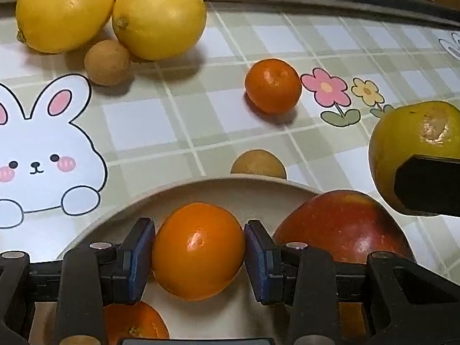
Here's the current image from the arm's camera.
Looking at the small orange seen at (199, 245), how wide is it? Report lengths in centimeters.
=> 3.1 centimeters
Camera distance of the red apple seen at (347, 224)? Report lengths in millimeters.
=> 143 millimeters
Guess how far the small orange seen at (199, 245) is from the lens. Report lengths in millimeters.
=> 130 millimeters
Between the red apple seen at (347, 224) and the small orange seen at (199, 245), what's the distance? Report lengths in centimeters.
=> 5.9 centimeters
